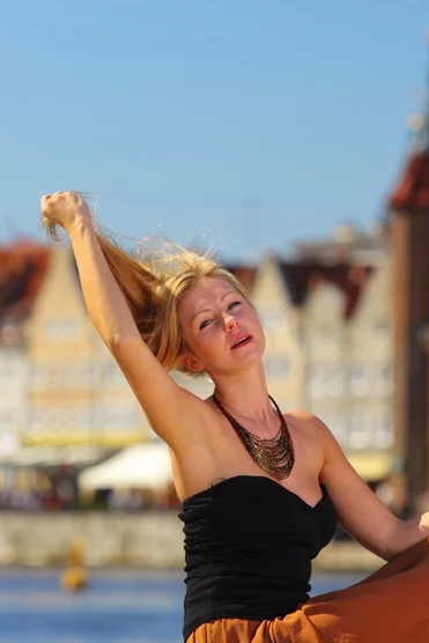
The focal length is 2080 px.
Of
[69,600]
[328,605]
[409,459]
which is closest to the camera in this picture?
[328,605]

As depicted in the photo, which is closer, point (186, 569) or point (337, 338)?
point (186, 569)

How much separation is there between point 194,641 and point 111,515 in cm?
5841

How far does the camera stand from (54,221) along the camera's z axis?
460 centimetres

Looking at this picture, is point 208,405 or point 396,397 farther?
point 396,397

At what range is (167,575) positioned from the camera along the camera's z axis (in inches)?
2439

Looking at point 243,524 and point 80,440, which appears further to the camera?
point 80,440

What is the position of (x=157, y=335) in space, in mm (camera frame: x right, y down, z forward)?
(-129, 33, 4734)

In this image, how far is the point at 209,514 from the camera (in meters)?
4.42

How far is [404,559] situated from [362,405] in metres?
67.1

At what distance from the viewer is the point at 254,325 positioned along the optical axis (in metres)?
4.71

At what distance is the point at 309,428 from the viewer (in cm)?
480

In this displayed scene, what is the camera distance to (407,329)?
225ft

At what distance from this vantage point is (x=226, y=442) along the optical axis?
4544mm

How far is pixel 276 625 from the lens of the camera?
433cm

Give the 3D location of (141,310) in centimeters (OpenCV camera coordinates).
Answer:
(-17, -3, 477)

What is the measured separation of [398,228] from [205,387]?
906cm

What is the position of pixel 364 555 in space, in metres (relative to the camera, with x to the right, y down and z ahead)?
(4.08, 6.36, 56.52)

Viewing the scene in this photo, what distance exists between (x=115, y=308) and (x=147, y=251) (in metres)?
0.47

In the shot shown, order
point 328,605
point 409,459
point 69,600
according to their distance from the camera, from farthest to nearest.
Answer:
point 409,459, point 69,600, point 328,605

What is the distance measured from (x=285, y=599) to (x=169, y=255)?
0.93 meters

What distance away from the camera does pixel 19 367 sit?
7625 cm

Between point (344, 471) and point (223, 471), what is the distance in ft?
1.39
